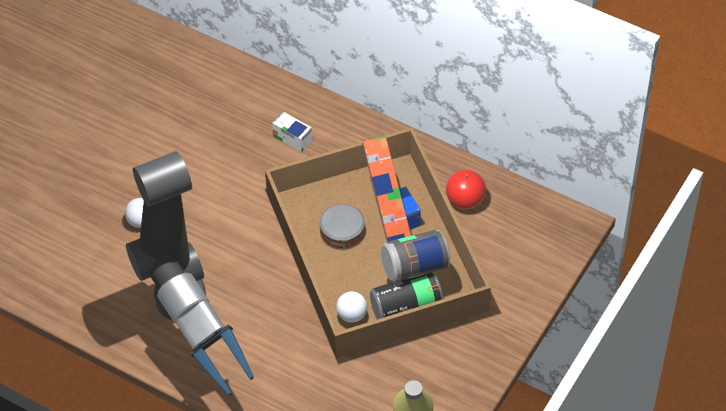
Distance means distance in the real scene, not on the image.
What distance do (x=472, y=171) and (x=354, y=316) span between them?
0.385 metres

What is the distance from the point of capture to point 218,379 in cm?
339.3

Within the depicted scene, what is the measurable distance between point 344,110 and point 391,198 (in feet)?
1.094

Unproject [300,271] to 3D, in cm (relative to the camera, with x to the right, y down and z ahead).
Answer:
(-11.8, 12.4, 365.4)

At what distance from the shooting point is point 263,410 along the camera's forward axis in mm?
3480

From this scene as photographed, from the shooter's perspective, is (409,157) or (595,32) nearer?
(595,32)

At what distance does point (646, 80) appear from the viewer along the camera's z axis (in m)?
3.443

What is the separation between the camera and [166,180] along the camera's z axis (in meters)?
3.291

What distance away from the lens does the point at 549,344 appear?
167.32 inches

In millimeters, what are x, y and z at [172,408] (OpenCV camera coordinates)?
(-429, 456, 4394)

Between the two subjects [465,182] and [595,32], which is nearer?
[595,32]

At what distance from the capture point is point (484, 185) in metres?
3.716

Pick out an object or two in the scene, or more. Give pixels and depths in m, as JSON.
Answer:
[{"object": "can", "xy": [415, 255], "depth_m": 3.527}]

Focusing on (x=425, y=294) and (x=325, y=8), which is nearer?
(x=425, y=294)

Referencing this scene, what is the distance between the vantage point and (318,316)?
359.9 centimetres

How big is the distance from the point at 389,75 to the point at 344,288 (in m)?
0.471

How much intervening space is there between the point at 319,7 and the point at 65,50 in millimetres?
564

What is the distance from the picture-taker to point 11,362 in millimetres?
4471
